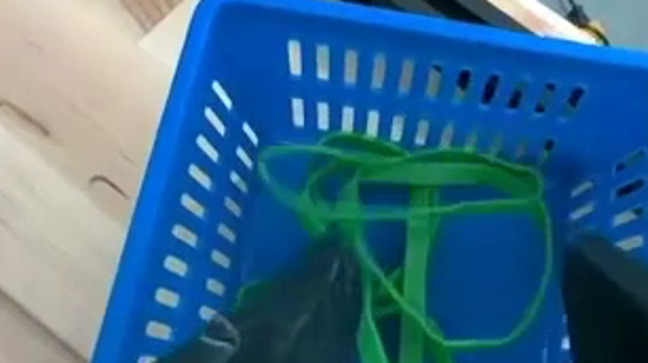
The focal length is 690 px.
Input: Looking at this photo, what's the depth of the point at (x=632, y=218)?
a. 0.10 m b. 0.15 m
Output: b
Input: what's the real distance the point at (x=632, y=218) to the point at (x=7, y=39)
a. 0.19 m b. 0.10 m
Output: a
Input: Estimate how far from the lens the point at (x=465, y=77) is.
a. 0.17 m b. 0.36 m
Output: a
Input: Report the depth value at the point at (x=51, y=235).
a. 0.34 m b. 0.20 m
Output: b
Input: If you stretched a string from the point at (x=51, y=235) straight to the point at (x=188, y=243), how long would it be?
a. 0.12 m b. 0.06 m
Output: b
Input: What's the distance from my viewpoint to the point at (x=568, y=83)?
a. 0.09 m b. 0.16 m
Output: b
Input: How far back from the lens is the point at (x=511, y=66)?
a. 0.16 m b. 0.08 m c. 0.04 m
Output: a
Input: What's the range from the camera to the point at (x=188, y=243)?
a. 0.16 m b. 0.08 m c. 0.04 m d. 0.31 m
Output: a
